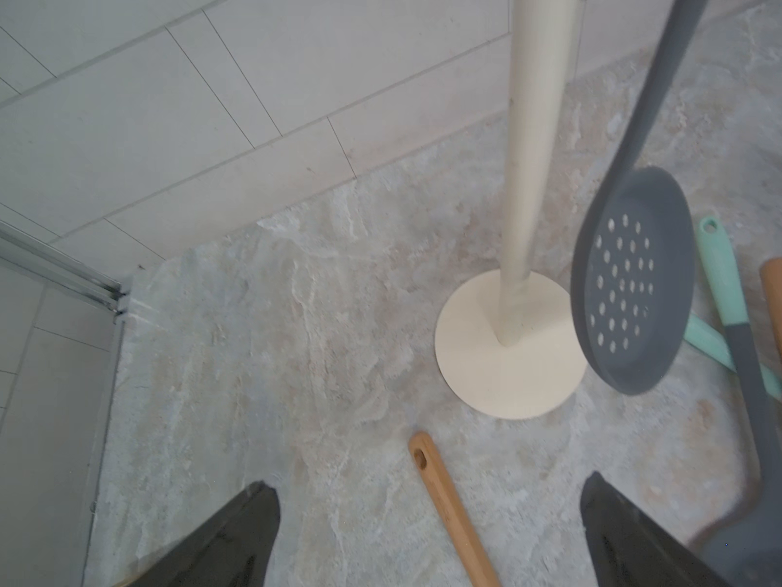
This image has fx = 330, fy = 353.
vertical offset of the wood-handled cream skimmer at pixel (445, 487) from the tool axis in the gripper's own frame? down 0.140 m
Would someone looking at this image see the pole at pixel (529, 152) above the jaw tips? yes
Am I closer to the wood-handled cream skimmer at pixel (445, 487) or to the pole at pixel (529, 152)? the pole
